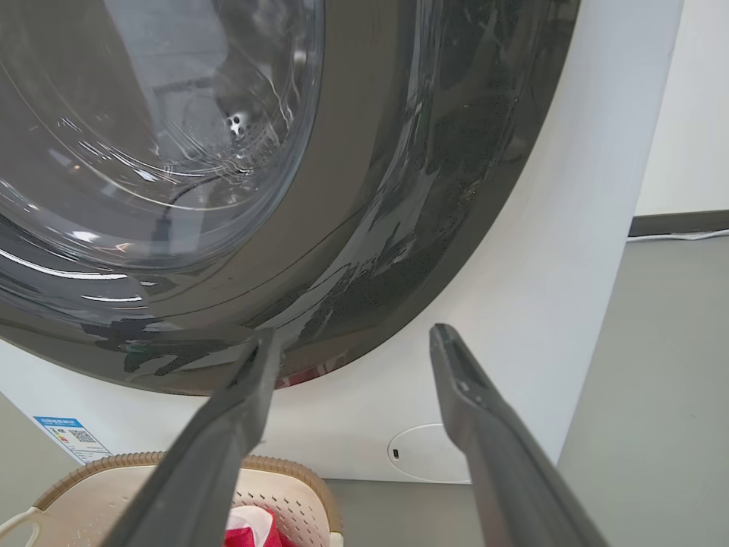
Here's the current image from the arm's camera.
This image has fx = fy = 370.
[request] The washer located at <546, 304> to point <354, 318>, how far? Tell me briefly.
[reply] The distance of the washer located at <546, 304> from point <354, 318> is about 13.9 cm.
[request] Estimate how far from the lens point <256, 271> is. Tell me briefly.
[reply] The camera sees point <256, 271> at a depth of 24.1 cm.
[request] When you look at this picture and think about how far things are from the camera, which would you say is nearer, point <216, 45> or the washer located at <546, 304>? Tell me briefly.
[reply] Of point <216, 45> and the washer located at <546, 304>, nearest the camera position is point <216, 45>.
